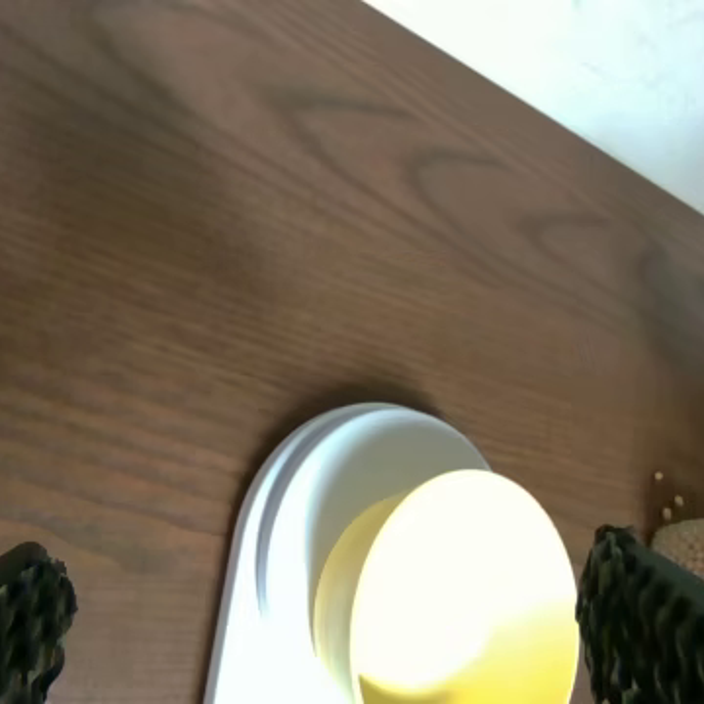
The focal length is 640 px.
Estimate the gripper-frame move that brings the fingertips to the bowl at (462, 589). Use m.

right: 0.061, down: 0.144 and forward: 0.135

